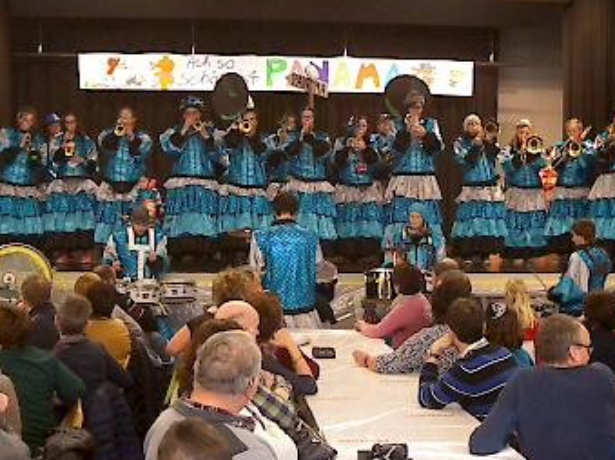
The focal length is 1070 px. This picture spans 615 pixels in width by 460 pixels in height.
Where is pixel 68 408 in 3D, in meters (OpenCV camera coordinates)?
(-1.00, 0.75, 4.44)

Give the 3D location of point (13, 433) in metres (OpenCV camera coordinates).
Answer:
(-0.99, 0.69, 3.55)

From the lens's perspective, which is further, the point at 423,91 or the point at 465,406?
the point at 423,91

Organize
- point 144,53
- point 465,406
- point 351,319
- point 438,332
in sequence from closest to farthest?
point 465,406
point 438,332
point 351,319
point 144,53

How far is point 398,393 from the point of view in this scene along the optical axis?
4.57m

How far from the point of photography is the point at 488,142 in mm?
12051

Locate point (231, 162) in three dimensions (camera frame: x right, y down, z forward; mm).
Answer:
(-836, -746, 11659)

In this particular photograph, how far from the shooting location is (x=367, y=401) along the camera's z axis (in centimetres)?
440

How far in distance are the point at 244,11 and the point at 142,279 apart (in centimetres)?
590

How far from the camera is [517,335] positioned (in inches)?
169

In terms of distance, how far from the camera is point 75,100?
15.5 m

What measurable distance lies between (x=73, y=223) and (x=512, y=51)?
7.88 meters

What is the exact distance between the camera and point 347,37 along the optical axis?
1588cm

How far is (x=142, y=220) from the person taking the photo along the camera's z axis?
9.78m

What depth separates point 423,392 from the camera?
14.0ft

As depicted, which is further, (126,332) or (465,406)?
(126,332)

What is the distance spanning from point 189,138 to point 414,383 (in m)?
7.04

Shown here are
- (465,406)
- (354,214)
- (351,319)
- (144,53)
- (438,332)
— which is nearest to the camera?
(465,406)

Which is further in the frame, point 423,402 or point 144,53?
point 144,53

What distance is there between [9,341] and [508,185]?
886 cm

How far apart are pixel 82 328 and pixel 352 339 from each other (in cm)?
190

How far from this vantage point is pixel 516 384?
351 centimetres

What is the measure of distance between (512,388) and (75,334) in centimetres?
224
